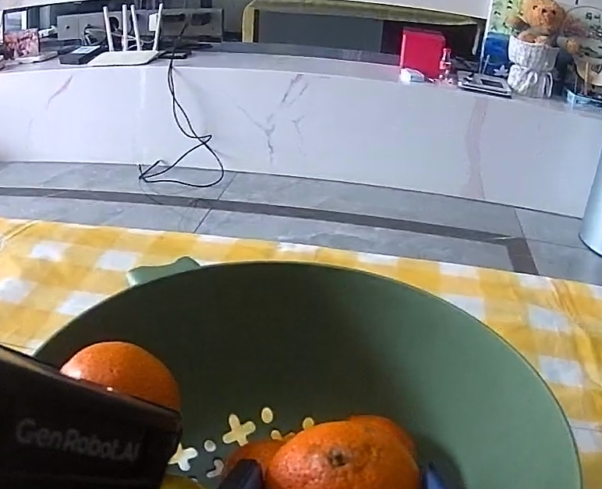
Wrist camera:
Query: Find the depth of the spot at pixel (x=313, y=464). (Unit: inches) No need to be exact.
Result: 5 in
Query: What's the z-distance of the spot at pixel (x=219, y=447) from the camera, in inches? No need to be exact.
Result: 10 in
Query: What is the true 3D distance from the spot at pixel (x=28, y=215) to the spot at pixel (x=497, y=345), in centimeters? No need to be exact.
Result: 146 cm
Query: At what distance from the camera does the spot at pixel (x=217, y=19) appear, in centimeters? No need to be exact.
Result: 175 cm
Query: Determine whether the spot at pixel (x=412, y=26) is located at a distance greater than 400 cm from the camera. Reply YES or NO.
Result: NO
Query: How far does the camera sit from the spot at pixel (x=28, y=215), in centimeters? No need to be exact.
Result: 144 cm
